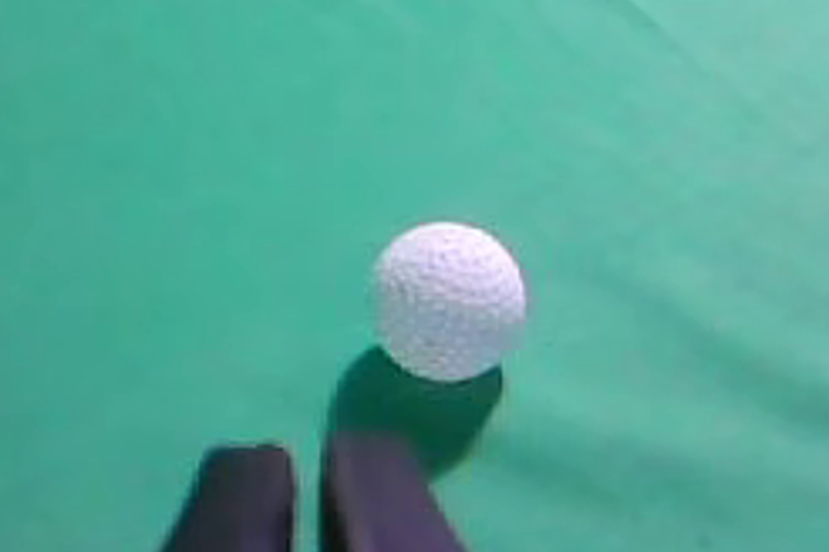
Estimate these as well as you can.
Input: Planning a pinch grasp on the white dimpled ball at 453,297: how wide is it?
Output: 1.5 in.
